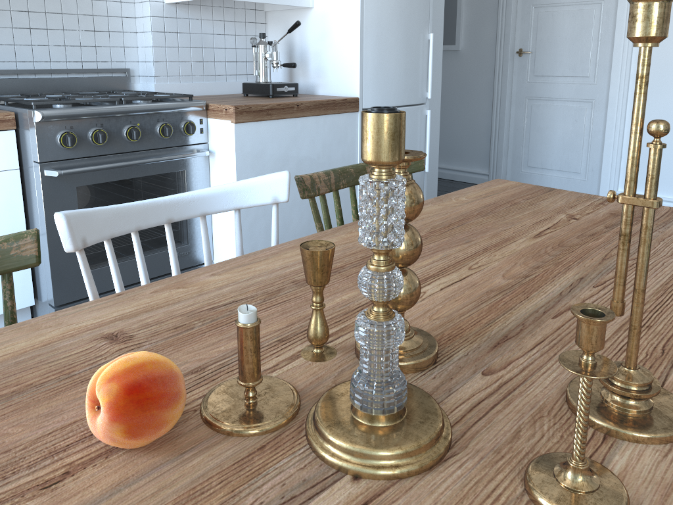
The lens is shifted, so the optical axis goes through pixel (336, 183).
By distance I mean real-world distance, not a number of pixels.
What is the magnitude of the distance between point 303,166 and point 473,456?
2230 millimetres

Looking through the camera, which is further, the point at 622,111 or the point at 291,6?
the point at 622,111

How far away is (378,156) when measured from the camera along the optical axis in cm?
48

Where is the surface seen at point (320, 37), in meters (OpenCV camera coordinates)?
(-0.08, -0.77, 3.04)

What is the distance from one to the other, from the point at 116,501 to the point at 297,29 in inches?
114

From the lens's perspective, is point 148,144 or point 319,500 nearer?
point 319,500

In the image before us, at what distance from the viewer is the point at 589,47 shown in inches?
171

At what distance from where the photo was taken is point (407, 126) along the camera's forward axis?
3.22 meters

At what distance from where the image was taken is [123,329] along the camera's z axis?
2.47 ft

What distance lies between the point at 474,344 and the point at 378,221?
317 millimetres

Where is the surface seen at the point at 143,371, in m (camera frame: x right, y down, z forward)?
(-0.17, 0.17, 0.52)

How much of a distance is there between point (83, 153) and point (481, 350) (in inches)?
71.6

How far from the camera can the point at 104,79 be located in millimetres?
2786

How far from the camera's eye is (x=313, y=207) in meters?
1.24

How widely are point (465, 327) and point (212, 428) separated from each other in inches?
14.4

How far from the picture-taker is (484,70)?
4.89 meters

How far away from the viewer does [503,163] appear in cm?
487

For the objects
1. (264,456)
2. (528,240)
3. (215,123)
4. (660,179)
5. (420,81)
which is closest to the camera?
(264,456)

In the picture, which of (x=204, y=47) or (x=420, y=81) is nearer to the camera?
(x=204, y=47)

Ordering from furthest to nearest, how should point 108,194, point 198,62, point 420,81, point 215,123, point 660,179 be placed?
point 660,179
point 420,81
point 198,62
point 215,123
point 108,194

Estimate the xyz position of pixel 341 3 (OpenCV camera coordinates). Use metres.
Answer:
(0.02, -0.90, 2.91)

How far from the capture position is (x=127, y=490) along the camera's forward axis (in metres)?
0.48

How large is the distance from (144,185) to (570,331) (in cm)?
191
